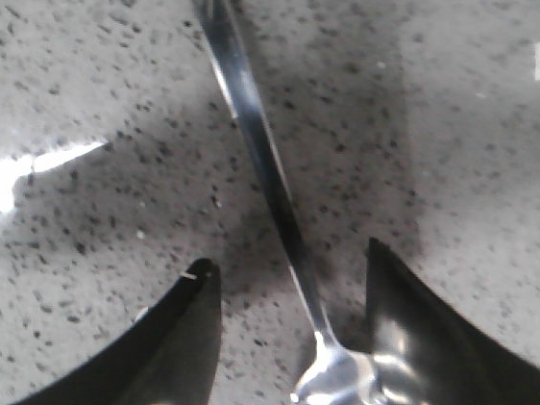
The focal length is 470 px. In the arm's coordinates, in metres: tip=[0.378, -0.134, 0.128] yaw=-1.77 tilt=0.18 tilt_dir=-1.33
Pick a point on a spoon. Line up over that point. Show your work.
Spoon: at (343, 375)
Going straight down, the gripper lands at: (288, 258)
Error right in the picture ~ 0.016 m
Error up in the picture ~ -0.040 m
Picture right, in the arm's axes = (cos(yaw), sin(yaw)) = (cos(-1.77), sin(-1.77)) = (-0.198, -0.980)
Picture up, in the arm's axes = (-sin(yaw), cos(yaw)) = (0.980, -0.198)
Move = error right * picture right + error up * picture up = 0.016 * (-0.198, -0.980) + (-0.040) * (0.980, -0.198) = (-0.042, -0.008) m
New position = tip + move = (0.378, -0.134) + (-0.042, -0.008) = (0.336, -0.142) m
Length of the move = sqrt((-0.042)**2 + (-0.008)**2) = 0.043 m
Lined up already (within 0.02 m)? 0.043 >= 0.02, so no
